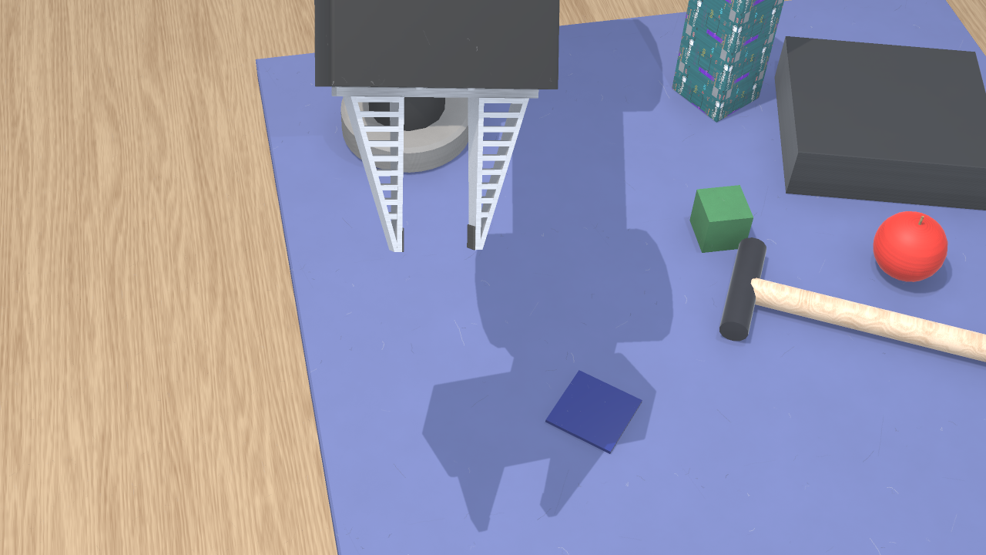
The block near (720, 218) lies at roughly 4.1 ft from the camera.
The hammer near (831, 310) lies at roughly 4.0 ft from the camera.
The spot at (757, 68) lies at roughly 4.6 ft from the camera.
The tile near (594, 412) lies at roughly 3.8 ft from the camera.
